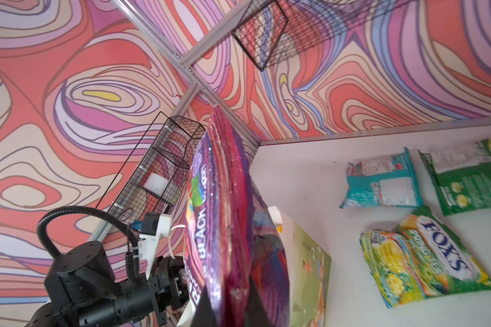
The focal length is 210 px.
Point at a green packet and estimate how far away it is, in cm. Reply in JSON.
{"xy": [422, 264], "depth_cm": 34.9}
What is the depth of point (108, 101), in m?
0.65
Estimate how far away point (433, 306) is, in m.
0.34
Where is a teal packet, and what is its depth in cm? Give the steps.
Location: (381, 179)
Endpoints: (380, 156), (381, 206)
Span in the image = sqrt((381 - 380)^2 + (206 - 156)^2) = 50 px
Actual span: about 11.9 cm
Distance from the camera = focal length * actual span / span in the image = 210 * 11.9 / 50 = 50.0 cm
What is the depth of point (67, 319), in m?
0.28
